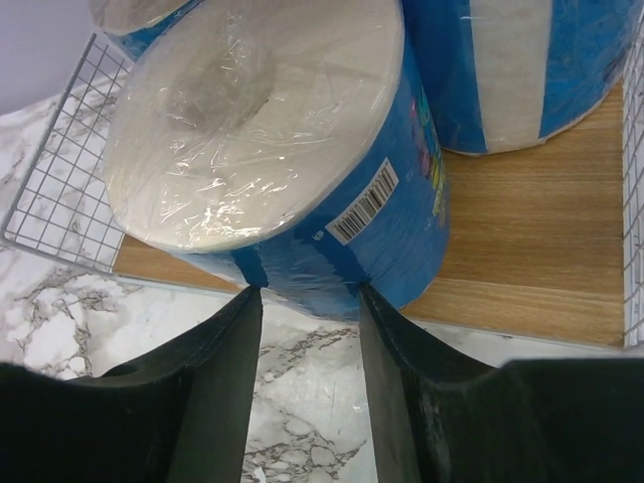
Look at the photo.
1. Seen from the camera, which is farther off, the spot at pixel x=5, y=200 or the spot at pixel x=205, y=105?
the spot at pixel x=5, y=200
2. the spot at pixel x=138, y=105 vs the spot at pixel x=507, y=296, which is further away
the spot at pixel x=507, y=296
3. Which of the spot at pixel x=320, y=119 and the spot at pixel x=613, y=216 is at the front, depth-wise?
the spot at pixel x=320, y=119
4. Could you estimate how far the spot at pixel x=211, y=143 is from the camera in meters?
0.113 meters
5. How far apart, point to point, are the spot at pixel x=138, y=105 and the spot at pixel x=613, y=216 in meters?
0.189 meters
